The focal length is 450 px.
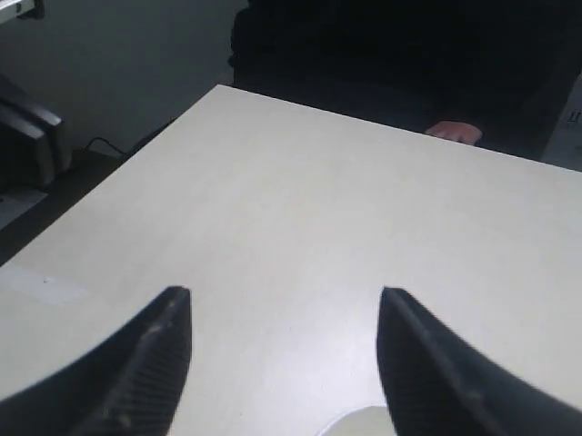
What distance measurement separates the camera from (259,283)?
0.344 m

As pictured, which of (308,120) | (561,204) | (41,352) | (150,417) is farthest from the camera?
(308,120)

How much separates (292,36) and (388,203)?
37.7 centimetres

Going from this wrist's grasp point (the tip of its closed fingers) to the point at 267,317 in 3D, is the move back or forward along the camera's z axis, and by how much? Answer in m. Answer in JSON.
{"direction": "forward", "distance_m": 0.200}

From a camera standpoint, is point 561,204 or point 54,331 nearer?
point 54,331

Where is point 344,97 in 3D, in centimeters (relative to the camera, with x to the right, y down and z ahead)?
(8.7, -16.2, 72.2)

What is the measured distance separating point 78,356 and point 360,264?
21.6 cm

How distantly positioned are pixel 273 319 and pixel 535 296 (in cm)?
21.5

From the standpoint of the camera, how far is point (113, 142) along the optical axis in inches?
46.75

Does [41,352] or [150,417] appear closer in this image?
[150,417]

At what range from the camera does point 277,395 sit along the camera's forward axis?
0.900 feet

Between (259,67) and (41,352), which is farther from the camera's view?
(259,67)

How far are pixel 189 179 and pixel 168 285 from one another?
140 mm

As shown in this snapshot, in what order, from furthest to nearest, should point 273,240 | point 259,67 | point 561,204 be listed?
point 259,67, point 561,204, point 273,240

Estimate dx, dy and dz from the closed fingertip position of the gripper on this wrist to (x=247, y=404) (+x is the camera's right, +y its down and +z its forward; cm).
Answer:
(-2.4, 9.1, 14.8)

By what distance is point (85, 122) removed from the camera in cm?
114.6

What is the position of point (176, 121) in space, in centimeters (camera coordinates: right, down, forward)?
(-13.5, -9.2, 53.8)

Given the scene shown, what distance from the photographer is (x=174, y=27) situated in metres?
1.050

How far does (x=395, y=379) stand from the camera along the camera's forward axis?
105 mm

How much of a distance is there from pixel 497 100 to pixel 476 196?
329 millimetres

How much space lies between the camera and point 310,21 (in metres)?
0.687

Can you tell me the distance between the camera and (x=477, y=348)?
31.9 centimetres

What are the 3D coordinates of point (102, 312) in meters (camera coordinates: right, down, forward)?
(-0.129, 0.079, 0.311)

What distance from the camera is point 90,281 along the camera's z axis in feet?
1.086

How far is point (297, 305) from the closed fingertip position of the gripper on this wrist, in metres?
0.217

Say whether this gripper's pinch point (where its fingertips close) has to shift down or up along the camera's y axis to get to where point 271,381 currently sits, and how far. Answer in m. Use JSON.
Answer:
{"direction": "down", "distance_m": 0.083}
